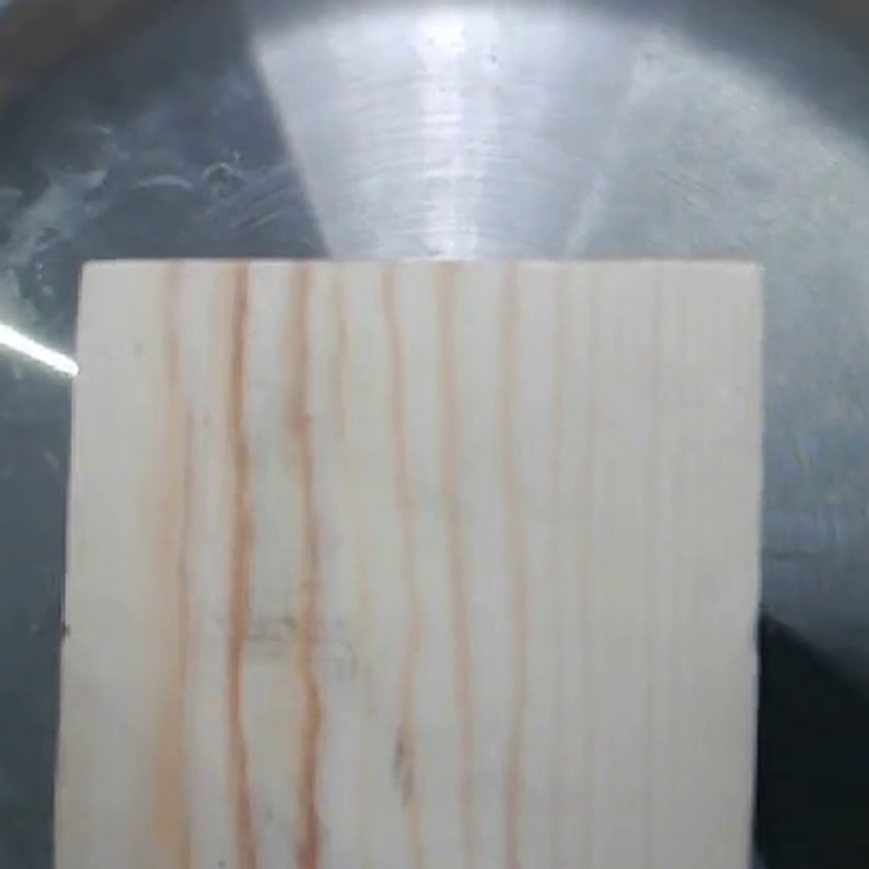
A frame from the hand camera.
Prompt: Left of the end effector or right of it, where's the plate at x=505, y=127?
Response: right

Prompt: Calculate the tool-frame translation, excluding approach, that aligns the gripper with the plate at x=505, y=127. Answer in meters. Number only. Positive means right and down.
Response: [0.030, -0.062]

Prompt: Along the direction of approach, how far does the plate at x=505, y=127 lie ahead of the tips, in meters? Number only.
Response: 0.102

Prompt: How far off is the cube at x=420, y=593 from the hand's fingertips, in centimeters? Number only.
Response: 1.9

